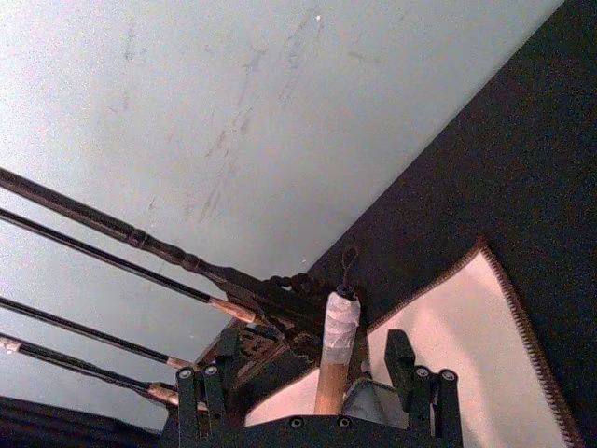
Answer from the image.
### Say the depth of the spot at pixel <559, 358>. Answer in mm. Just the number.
174

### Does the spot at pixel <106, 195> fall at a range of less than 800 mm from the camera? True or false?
True.

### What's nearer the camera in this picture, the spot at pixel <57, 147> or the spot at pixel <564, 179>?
spot at pixel <564, 179>

